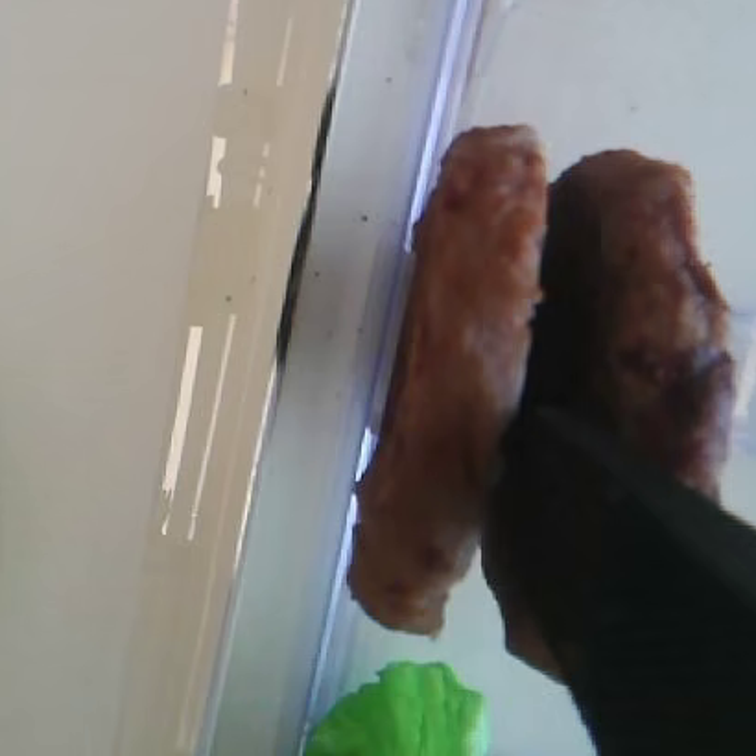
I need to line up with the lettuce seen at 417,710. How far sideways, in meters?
Right: 0.039 meters
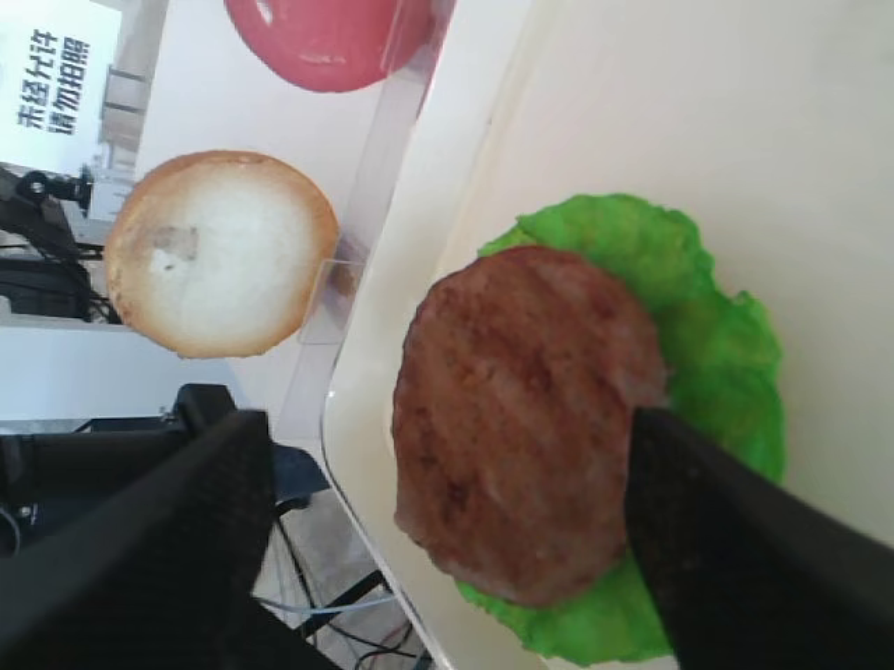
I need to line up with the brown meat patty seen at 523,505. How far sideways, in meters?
Right: 0.016 meters
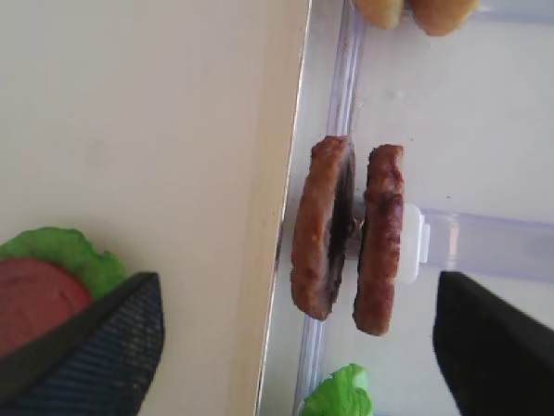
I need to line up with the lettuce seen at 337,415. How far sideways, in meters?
Right: 0.022 meters
